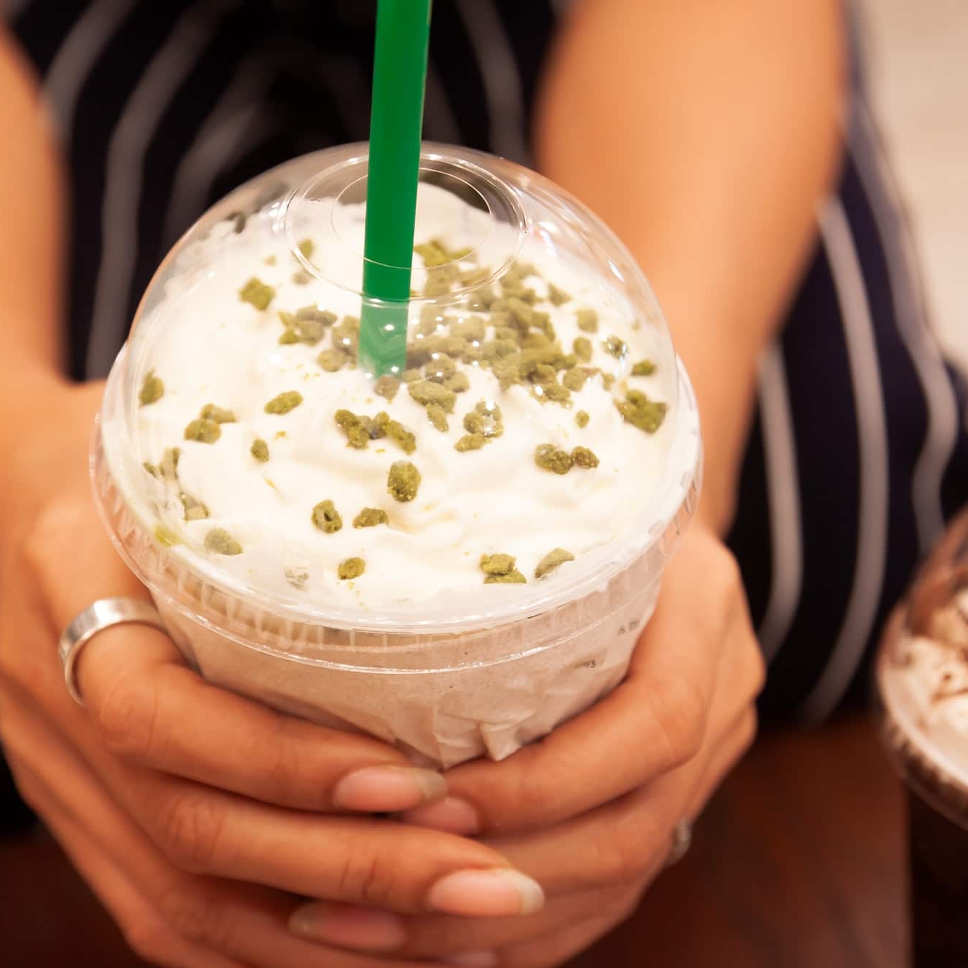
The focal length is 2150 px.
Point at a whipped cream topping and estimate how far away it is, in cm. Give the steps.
Pixel: (354, 478)
Endpoints: (131, 391), (693, 448)
Size in the image = √((693 − 131)² + (448 − 391)²) = 565 px
Real size ≈ 8.9 cm
Distance from the camera = focal length × real size / size in the image = 2150 × 8.9 / 565 = 33.9 cm
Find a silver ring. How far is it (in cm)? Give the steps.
Pixel: (96, 625)
Endpoints: (60, 663), (146, 599)
Size in the image = √((146 − 60)² + (663 − 599)²) = 107 px
Real size ≈ 1.8 cm
Distance from the camera = focal length × real size / size in the image = 2150 × 1.8 / 107 = 36.2 cm
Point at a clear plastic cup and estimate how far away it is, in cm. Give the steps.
Pixel: (410, 632)
Endpoints: (362, 149), (436, 763)
Size in the image = √((436 − 362)² + (763 − 149)²) = 618 px
Real size ≈ 9.9 cm
Distance from the camera = focal length × real size / size in the image = 2150 × 9.9 / 618 = 34.4 cm
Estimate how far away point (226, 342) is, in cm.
35.1
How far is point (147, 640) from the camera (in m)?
0.361
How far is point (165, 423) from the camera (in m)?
0.345
